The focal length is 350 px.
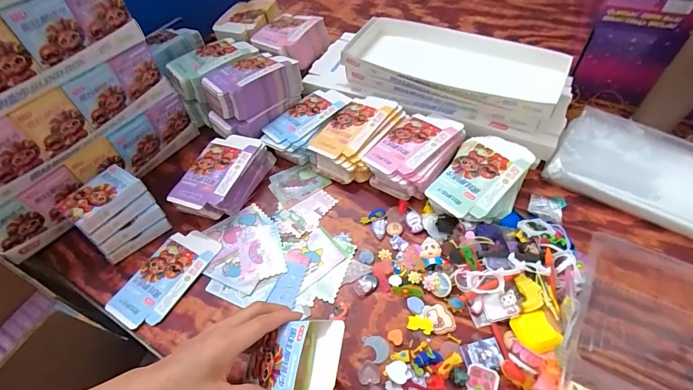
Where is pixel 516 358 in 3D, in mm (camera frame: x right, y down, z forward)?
(184, 177, 382)

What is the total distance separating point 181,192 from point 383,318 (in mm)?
338

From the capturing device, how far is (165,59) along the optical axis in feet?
2.126

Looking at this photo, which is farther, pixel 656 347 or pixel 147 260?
pixel 147 260

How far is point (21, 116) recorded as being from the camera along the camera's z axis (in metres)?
0.430

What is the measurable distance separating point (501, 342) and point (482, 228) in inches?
5.54

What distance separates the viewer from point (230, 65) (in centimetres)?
61.3

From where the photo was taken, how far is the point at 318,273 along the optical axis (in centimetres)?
47.4

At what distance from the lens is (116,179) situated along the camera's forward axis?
1.597 feet

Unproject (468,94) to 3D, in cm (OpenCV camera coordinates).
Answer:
(18.4, -15.2, 53.4)

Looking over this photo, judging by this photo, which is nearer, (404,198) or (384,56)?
(404,198)

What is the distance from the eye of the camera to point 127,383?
0.321 meters

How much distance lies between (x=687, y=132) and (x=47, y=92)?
93.5cm

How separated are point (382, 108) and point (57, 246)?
1.828ft

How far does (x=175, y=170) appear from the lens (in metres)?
0.631

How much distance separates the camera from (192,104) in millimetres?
648

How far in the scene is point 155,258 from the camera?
0.509m

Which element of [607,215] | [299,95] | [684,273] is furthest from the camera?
[299,95]

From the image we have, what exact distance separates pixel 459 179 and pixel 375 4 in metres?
0.626

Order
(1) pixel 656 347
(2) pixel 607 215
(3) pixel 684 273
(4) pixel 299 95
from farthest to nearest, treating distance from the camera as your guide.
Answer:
(4) pixel 299 95 → (2) pixel 607 215 → (3) pixel 684 273 → (1) pixel 656 347

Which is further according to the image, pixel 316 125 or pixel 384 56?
pixel 384 56

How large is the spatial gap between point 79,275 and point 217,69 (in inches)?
15.04

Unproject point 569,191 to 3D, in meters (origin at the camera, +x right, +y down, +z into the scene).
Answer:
(0.336, -0.005, 0.533)
